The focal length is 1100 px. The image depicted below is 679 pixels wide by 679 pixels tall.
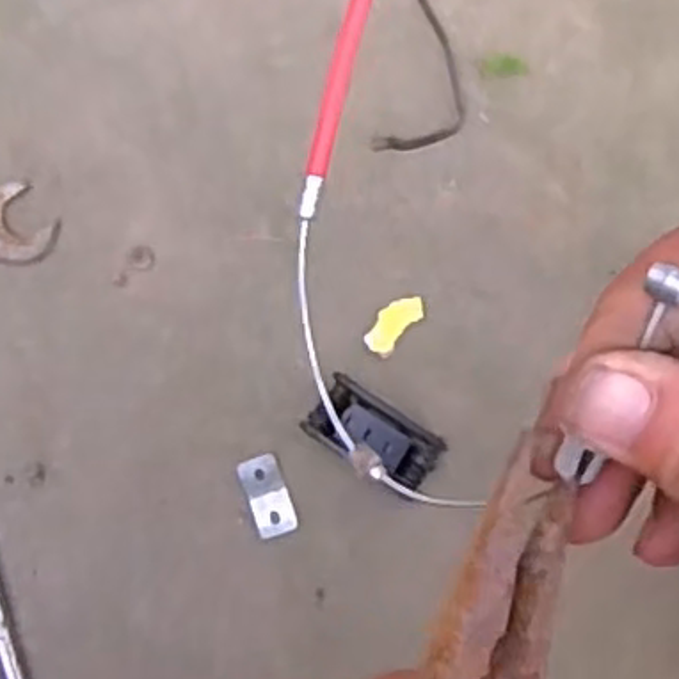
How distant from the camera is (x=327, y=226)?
73.3cm

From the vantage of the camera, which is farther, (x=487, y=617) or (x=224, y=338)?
(x=224, y=338)

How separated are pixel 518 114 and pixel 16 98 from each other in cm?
35.2

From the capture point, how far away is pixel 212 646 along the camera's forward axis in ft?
2.350

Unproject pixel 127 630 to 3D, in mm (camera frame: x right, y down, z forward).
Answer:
(-138, 187, 725)

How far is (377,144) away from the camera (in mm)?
739

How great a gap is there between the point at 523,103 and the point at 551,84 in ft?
0.076

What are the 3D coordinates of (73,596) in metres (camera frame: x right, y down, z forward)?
(-0.174, 0.168, 0.732)

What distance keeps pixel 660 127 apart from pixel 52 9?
43.5 centimetres

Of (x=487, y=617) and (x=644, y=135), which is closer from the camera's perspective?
(x=487, y=617)

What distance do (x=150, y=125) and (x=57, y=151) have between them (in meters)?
0.068

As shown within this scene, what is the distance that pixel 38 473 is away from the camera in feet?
2.440

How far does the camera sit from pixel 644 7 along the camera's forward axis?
74.5 cm

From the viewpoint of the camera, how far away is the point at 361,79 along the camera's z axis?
0.737 m

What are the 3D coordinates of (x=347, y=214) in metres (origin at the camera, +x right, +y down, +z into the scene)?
(0.005, -0.085, 0.736)

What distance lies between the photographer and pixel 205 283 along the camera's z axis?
749 mm

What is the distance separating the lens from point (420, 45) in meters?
0.739

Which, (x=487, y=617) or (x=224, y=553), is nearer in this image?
(x=487, y=617)

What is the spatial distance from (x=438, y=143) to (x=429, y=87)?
0.126 feet

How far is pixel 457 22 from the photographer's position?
29.30 inches
